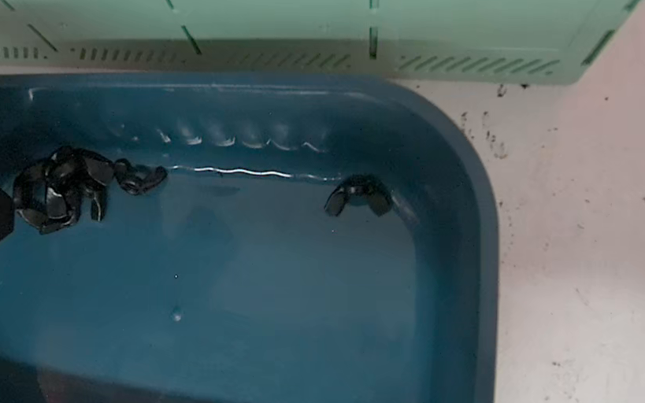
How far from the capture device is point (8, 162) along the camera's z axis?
25.5 cm

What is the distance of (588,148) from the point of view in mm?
245

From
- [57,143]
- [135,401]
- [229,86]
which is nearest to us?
[229,86]

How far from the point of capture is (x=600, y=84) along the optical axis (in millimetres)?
250

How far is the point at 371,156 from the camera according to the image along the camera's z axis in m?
0.229

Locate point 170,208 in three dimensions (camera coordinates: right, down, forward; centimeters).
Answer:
(-7.6, 0.4, 25.1)

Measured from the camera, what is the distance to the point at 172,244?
247 millimetres

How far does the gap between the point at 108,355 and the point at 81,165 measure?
9.0cm

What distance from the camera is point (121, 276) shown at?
0.246 meters

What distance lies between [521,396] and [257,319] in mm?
110

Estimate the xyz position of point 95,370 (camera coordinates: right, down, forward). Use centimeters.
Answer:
(-11.0, 7.6, 23.6)

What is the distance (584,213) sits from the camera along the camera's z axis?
0.784 ft

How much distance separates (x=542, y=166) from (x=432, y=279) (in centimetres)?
6.4

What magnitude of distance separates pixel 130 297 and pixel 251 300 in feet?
0.198

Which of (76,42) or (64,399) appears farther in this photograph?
(76,42)

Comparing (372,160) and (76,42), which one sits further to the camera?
(76,42)

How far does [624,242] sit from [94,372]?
23.5cm

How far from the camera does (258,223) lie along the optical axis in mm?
246

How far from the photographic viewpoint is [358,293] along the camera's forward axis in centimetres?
23.6

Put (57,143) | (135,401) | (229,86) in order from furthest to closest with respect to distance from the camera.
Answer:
(57,143) → (135,401) → (229,86)

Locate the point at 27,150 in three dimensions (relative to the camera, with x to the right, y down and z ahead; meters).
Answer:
(-0.155, -0.025, 0.254)

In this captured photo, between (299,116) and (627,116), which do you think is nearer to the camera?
(299,116)

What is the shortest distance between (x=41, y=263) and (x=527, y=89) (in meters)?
0.243
